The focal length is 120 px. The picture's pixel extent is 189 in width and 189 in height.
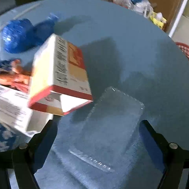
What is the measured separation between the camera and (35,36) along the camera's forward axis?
18.5 centimetres

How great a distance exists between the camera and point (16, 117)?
4.67 inches

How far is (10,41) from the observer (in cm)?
15.3

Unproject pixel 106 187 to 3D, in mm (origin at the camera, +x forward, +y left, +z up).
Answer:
(102, -13, -102)

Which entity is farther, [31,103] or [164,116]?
[164,116]

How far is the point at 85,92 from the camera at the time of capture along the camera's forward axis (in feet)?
0.36

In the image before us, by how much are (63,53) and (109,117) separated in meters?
0.09

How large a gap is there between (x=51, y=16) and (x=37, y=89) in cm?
19.4

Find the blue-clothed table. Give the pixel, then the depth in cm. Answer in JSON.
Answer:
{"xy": [146, 64], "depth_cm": 19.1}

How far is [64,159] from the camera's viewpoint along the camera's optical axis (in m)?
0.12

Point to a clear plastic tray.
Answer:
(109, 127)

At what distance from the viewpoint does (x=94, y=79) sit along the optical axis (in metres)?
0.17

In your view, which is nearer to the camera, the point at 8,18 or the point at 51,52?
the point at 51,52

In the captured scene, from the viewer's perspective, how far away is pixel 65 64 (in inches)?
4.36

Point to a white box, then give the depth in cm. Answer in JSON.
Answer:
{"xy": [9, 107], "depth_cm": 12.4}

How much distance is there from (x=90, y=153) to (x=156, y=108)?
10.5 cm

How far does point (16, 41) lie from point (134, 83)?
204mm

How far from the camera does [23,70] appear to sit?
154 mm

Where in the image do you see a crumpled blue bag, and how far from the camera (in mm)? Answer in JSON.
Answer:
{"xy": [25, 35], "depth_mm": 164}

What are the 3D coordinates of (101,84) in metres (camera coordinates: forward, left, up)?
(0.167, -0.010, 0.014)
